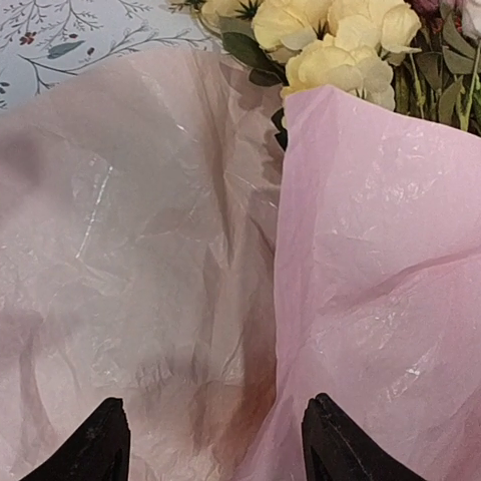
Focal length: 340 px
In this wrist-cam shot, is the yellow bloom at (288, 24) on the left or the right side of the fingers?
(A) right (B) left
A
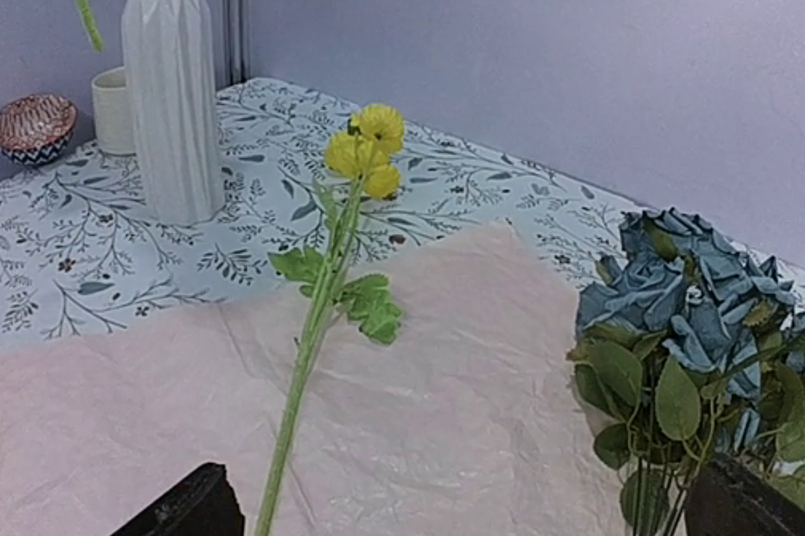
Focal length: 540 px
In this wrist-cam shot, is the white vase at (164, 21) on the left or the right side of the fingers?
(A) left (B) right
A
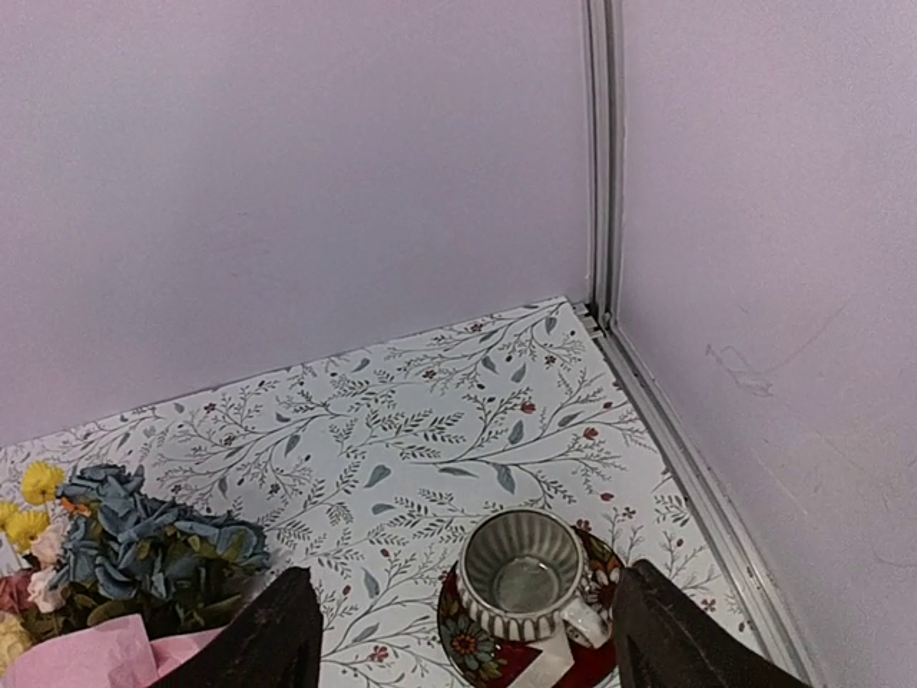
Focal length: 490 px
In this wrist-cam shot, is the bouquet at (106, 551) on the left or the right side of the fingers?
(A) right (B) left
B
